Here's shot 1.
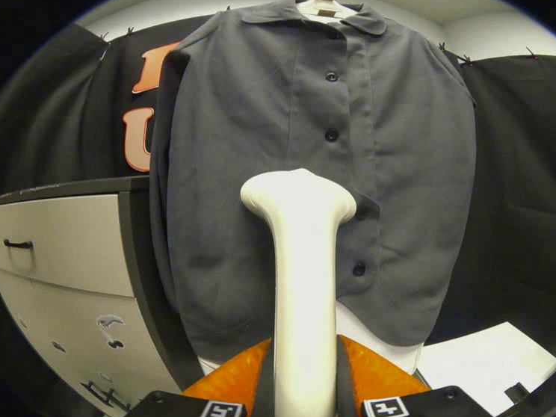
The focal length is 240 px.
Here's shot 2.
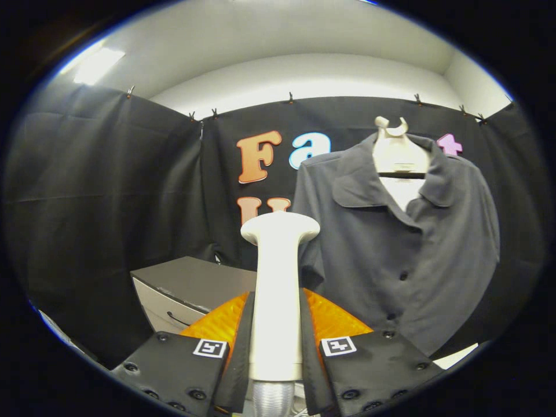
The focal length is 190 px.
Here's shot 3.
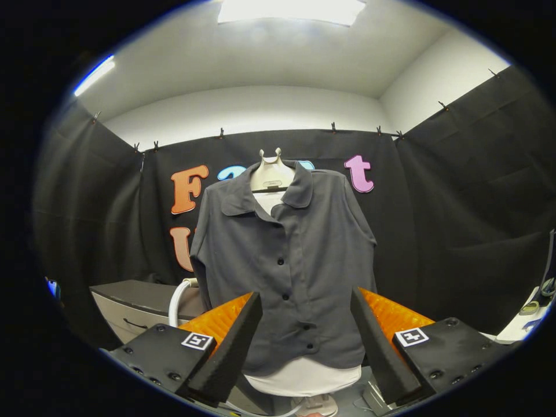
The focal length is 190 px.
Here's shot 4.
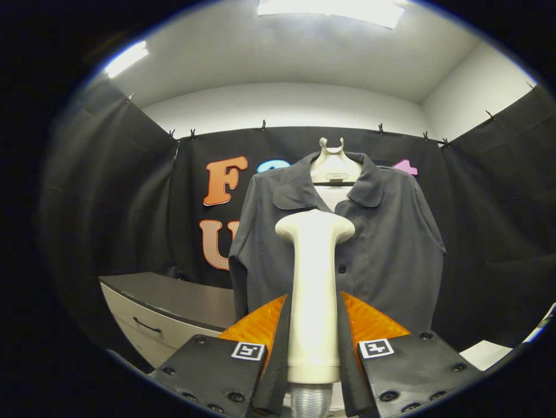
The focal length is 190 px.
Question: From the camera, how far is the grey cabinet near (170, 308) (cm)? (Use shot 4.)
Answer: 36.8 cm

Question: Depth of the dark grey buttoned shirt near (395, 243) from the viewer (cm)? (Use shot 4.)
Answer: 32.4 cm

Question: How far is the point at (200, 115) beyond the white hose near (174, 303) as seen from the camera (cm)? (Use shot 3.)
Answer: 143.0 cm

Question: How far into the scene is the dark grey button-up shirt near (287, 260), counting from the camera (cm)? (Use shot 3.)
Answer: 42.6 cm

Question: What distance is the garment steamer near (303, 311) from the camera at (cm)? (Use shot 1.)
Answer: 11.8 cm

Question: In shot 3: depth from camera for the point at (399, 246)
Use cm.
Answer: 103.2 cm

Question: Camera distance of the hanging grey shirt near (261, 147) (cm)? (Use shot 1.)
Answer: 26.5 cm

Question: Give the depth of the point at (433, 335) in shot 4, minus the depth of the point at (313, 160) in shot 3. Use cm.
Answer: -116.5 cm

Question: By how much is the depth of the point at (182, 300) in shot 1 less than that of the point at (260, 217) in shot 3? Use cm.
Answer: 19.2 cm

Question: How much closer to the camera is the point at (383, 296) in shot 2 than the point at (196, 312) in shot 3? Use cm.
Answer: 14.7 cm

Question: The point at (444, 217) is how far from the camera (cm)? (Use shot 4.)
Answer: 87.4 cm

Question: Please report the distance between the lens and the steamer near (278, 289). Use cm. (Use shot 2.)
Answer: 11.5 cm

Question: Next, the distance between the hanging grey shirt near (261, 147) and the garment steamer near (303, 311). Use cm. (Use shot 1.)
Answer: 20.5 cm

